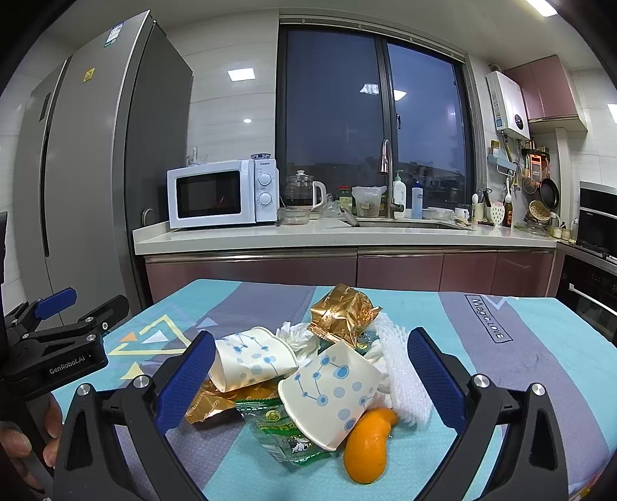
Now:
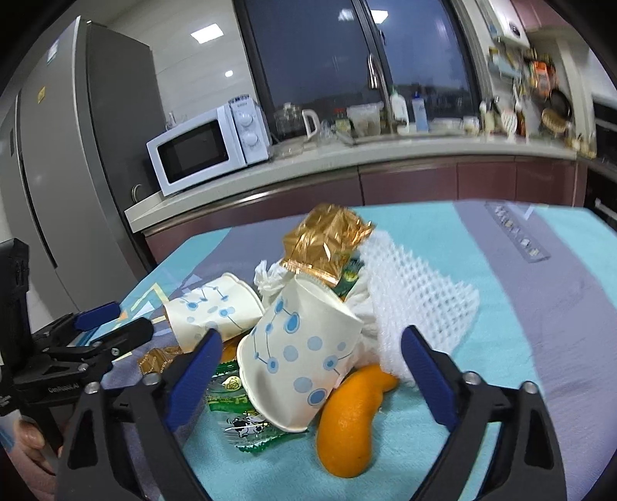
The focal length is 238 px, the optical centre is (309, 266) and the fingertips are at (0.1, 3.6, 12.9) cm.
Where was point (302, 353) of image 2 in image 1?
[347, 392]
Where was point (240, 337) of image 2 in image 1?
[275, 381]
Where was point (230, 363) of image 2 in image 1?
[268, 400]
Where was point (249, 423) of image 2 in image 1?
[299, 443]
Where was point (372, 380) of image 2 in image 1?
[384, 415]
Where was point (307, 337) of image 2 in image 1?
[352, 382]
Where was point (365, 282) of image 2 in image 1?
[378, 351]
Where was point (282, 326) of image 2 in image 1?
[332, 374]
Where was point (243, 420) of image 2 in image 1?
[292, 441]
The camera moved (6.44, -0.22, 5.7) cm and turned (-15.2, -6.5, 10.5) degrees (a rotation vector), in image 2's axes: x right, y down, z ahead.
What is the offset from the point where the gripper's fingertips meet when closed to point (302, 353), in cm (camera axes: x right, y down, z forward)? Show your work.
Same point in image 1: (347, 392)
Lens distortion: too large to triangulate
Depth by eye ≈ 11.7 cm
Right of the camera ≈ -0.4 cm
Down from the camera ≈ 4.5 cm
Offset = (right, down, depth) - fingertips = (-0.4, 4.5, 11.7) - (0.1, 3.6, 12.9) = (-0.5, 0.9, -1.2) cm
Between the fingers? yes
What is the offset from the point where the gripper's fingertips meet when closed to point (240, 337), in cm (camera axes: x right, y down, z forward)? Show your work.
Same point in image 1: (275, 381)
Lens distortion: small
Without the rotation = (275, 381) rotated by (15.2, 6.5, -10.5) degrees = (318, 312)
Disparity in x = 318 - 240 = 78 px
Pixels from centre = 318 - 309 = 9 px
Depth = (focal length × move right - pixels from centre × move ahead) / disparity = (238 × 6.44 - 9 × 5.7) / 78 = (1532.72 - 51.3) / 78 = 1481.42 / 78 = 19.0 cm
Right of the camera ≈ -5.9 cm
Down from the camera ≈ 6.1 cm
Offset = (right, down, depth) - fingertips = (-5.9, 6.1, 19.0) - (0.1, 3.6, 12.9) = (-6.0, 2.5, 6.1) cm
Between the fingers? no
